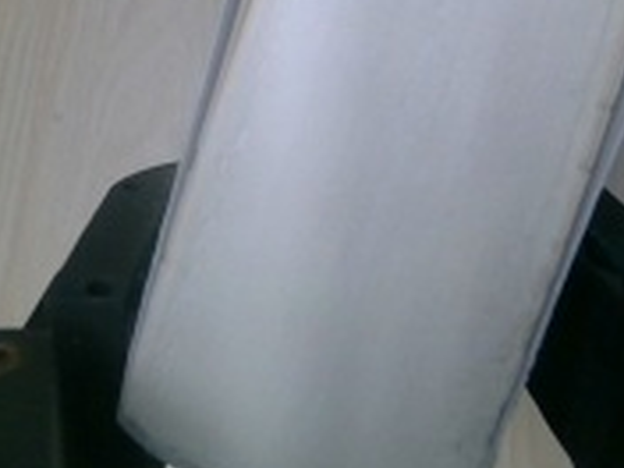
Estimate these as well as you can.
The actual distance between the spot at (473, 374) and the white page block seen at (413, 143) is close to 23 mm.
In this image, the depth of the white page block seen at (413, 143) is roughly 71 mm.
Relative to the camera, the spot at (296, 97) sits at a depth of 70 mm.
Relative to the camera, the spot at (473, 374) sits at a depth of 75 mm.
The distance from the camera to the spot at (526, 115) comes out to 70 mm.
The spot at (462, 402) has a depth from the camera of 75 mm.
